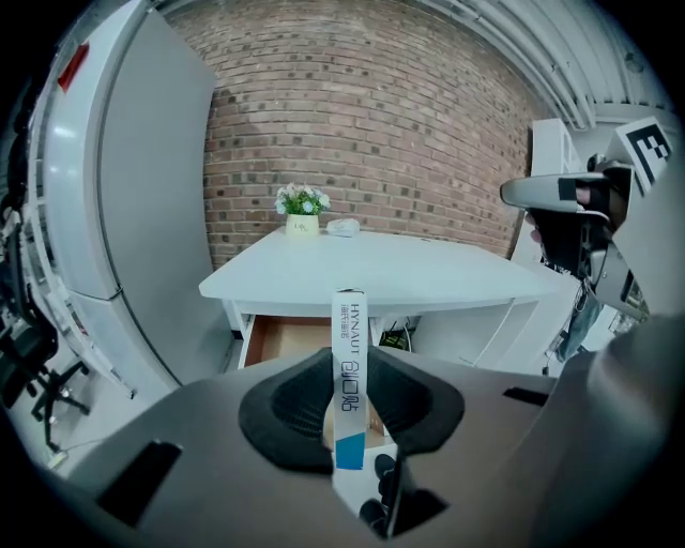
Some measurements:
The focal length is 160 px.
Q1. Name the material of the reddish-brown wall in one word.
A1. Brick

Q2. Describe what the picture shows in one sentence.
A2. A gripper's fisheye view shows a slim white-and-blue box held in front of a white table with a potted flower arrangement, an open drawer below it, a brick wall behind it and a tall grey cabinet or refrigerator to the left.

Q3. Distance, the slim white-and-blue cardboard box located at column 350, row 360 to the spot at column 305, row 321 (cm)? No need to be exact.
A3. 40 cm

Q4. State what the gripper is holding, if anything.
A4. The gripper is holding a slim white box with a blue end and printed text.

